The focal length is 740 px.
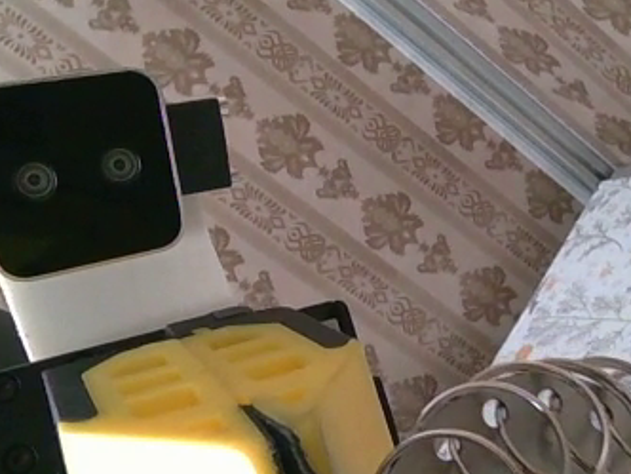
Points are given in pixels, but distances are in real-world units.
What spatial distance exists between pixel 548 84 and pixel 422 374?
1.088 ft

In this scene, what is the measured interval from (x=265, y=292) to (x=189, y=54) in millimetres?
247

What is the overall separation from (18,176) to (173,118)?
0.04 metres

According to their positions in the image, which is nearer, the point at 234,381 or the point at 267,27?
the point at 234,381

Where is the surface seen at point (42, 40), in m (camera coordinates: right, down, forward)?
(-0.254, -0.183, 0.713)

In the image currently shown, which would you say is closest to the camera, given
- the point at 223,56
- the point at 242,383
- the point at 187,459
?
the point at 187,459

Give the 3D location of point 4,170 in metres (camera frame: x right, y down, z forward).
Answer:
(-0.064, -0.014, 0.158)

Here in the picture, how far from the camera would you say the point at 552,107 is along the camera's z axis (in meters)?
0.79

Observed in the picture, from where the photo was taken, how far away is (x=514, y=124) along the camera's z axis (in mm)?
808

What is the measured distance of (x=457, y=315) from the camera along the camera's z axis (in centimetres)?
80.2

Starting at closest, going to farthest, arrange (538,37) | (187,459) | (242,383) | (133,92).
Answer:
(187,459), (242,383), (133,92), (538,37)

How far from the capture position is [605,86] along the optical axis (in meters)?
0.70

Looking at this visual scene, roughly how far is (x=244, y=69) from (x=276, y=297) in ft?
0.76

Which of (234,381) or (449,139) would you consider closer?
(234,381)

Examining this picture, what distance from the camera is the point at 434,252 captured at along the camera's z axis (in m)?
0.80

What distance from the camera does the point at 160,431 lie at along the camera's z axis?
0.343 ft

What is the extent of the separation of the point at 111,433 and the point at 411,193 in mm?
705

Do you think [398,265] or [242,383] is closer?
[242,383]

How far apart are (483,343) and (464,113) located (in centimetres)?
25.5

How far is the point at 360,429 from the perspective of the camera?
113mm

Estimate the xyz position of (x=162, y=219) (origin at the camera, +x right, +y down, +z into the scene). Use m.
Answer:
(-0.035, -0.004, 0.174)

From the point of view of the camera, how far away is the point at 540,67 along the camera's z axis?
2.427ft

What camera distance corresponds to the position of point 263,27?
76.3cm
